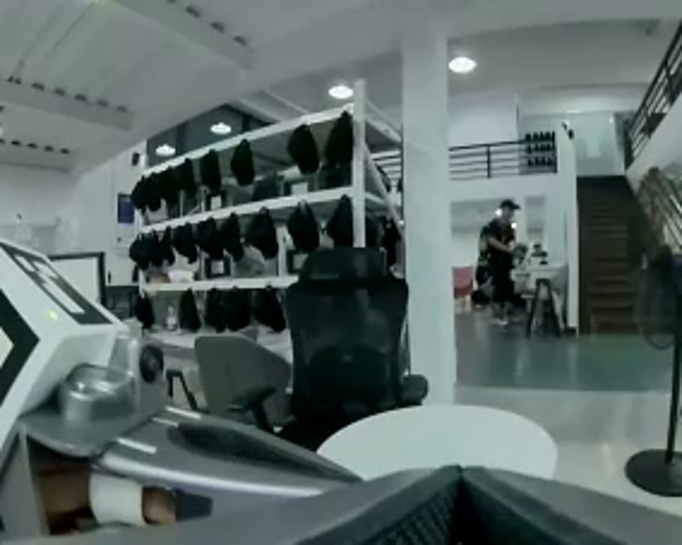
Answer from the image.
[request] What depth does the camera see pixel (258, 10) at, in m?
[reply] about 2.372 m
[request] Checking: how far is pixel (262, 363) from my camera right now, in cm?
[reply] about 148.3 cm
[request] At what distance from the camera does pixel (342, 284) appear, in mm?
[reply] about 1517 mm
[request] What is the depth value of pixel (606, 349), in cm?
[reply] about 239.9 cm
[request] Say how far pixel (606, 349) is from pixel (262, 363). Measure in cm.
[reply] about 265.1 cm
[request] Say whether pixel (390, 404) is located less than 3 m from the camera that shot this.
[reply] yes
